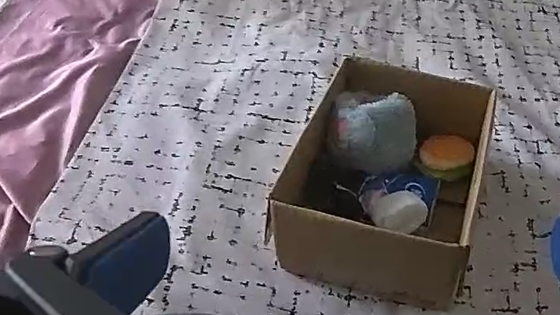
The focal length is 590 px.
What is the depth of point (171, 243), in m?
0.470
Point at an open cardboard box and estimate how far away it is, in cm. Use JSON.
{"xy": [371, 256], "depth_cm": 41.1}
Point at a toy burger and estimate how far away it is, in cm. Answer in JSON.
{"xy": [447, 156], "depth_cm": 53.2}
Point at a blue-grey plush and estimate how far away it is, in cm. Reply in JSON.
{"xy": [377, 132], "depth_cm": 49.5}
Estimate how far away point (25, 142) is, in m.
0.553
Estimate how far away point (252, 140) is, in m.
0.587
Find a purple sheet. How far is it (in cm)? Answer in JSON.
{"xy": [3, 103], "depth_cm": 60.0}
